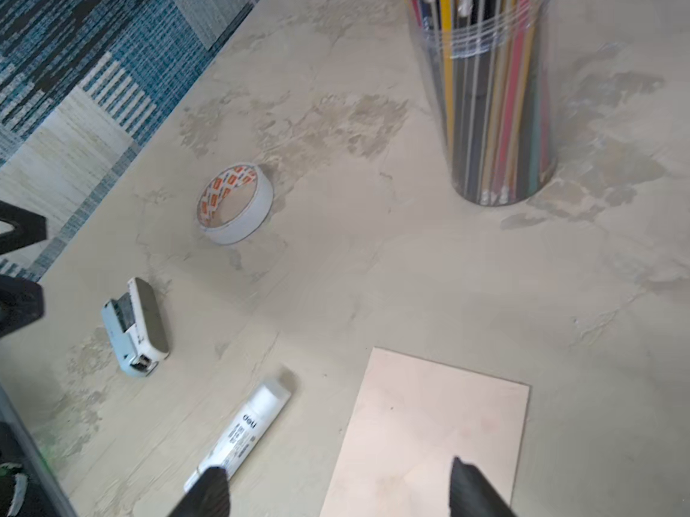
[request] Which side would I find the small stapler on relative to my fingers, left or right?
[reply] left
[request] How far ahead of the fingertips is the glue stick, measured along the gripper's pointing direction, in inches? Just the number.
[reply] 6.5
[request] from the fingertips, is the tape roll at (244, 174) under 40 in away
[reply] yes
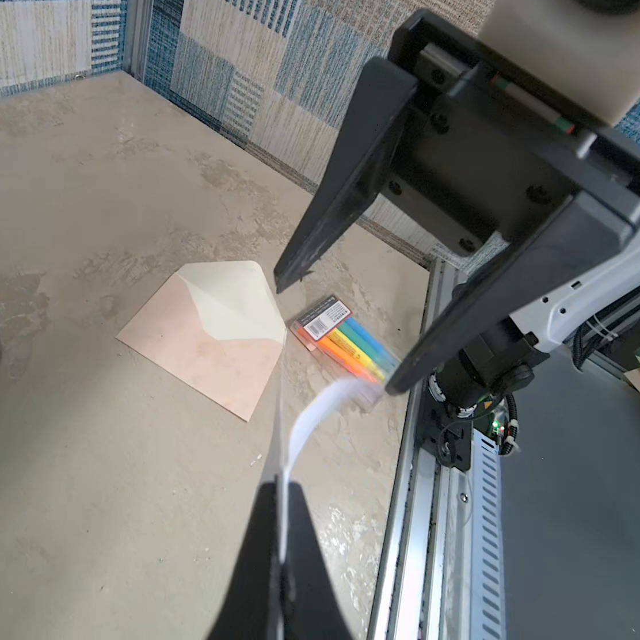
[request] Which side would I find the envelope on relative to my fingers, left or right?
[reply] left
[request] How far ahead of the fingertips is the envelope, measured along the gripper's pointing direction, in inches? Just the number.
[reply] 12.6
